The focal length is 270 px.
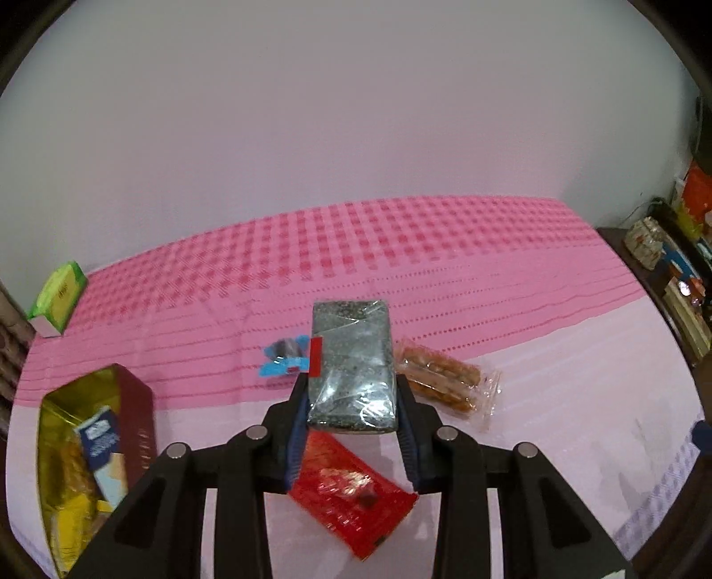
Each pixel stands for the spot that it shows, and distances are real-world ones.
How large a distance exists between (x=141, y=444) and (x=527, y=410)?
335mm

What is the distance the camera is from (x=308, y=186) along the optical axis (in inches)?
15.23

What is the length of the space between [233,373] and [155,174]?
1.093 ft

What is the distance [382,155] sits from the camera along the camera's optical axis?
0.367 meters

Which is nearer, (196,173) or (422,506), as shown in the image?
(422,506)

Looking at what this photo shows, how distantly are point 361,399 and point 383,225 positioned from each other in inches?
12.34

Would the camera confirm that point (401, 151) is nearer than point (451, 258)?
No

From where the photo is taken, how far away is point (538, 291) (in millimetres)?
280

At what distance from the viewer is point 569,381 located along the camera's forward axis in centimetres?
20.2

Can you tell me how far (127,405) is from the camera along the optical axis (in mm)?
164

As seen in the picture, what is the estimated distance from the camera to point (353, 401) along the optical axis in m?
0.100

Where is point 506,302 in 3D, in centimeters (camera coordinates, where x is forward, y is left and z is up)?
(27.3, -17.4, 0.5)

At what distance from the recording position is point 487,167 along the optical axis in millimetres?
399

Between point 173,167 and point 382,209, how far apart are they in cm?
33.4

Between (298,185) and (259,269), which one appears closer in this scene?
(259,269)

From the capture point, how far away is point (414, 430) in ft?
0.262

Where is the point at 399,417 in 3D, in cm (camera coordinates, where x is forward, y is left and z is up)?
(9.7, -1.8, -4.2)

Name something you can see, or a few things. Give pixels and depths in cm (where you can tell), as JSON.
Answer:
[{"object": "red price tag", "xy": [316, 356], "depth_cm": 11.3}, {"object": "open maroon box", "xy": [137, 409], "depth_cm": 17.6}, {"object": "grey speckled packet", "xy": [351, 356], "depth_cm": 11.1}, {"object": "red wrapper", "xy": [351, 490], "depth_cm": 15.6}, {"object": "green box", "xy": [60, 295]}, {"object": "small blue sachet", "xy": [285, 356], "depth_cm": 21.4}]
